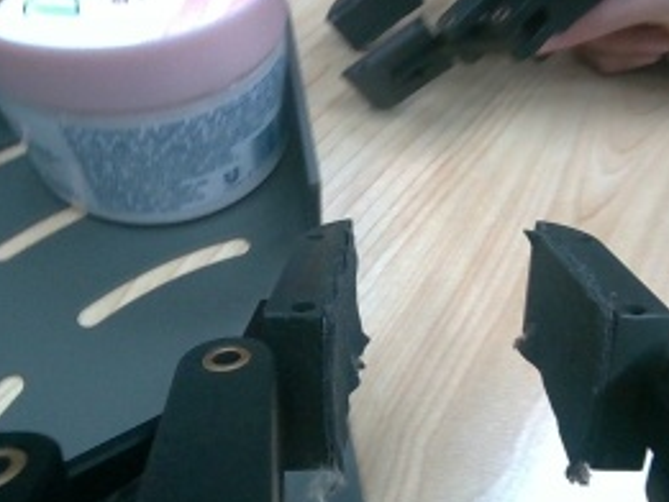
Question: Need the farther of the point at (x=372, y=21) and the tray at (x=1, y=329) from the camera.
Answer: The point at (x=372, y=21)

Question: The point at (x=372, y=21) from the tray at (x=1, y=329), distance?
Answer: Around 7 inches

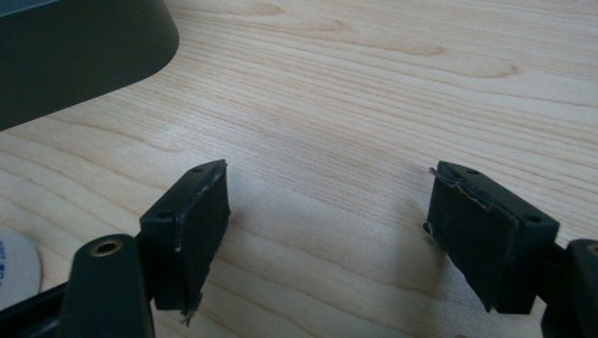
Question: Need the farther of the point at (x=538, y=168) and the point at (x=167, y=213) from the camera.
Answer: The point at (x=538, y=168)

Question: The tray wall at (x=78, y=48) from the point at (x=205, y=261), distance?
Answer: Around 4 inches

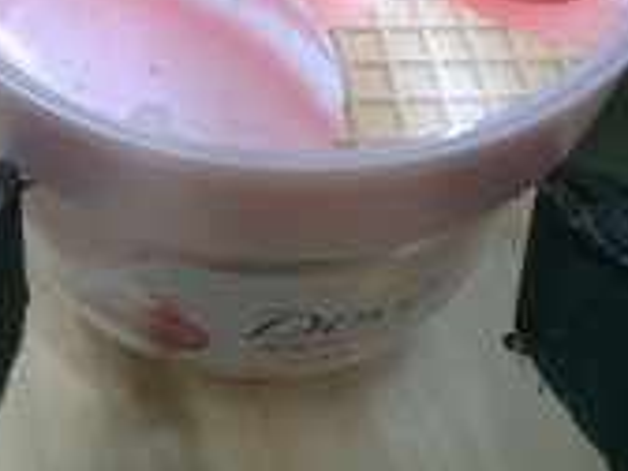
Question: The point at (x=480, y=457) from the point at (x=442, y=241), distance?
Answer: Around 3 inches

